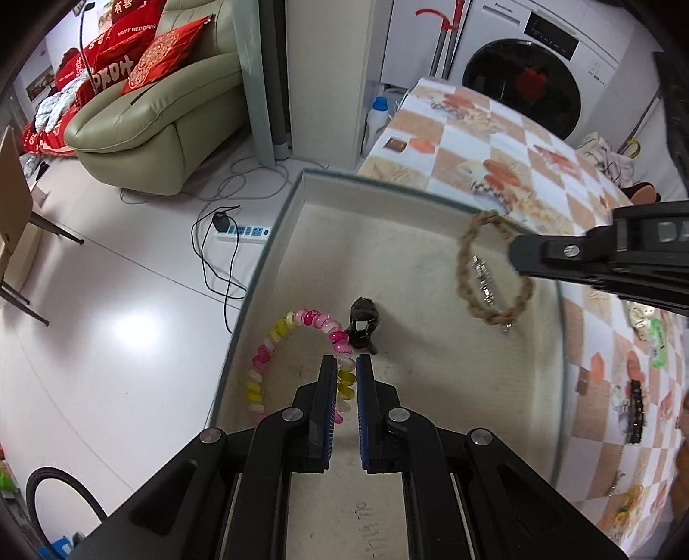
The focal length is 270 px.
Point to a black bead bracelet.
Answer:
(636, 414)

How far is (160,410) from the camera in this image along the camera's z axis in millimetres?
604

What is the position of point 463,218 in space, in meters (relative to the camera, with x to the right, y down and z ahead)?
(0.089, -0.058, 0.184)

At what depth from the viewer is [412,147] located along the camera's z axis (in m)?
0.249

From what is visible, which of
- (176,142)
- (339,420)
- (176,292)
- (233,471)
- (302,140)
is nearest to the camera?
(233,471)

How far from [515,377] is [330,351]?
0.135m

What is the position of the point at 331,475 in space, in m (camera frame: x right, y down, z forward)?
(-0.009, 0.104, 0.127)

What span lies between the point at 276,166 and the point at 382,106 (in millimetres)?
493

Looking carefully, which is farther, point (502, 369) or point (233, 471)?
point (502, 369)

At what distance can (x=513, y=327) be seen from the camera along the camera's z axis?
0.175 m

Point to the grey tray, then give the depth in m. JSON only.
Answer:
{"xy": [459, 398], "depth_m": 0.151}

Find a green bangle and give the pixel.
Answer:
(659, 340)

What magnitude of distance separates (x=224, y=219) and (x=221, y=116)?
37.6cm

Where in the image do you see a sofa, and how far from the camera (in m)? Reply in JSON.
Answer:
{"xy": [164, 125], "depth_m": 0.472}

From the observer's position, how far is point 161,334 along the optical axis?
691 mm

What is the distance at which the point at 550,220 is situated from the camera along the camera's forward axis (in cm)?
23.3

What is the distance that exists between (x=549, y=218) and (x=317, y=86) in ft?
2.685

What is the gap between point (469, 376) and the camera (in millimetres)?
157

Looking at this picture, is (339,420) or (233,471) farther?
(339,420)

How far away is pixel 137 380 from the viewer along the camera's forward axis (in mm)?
626

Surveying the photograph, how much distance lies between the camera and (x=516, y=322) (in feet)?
0.580
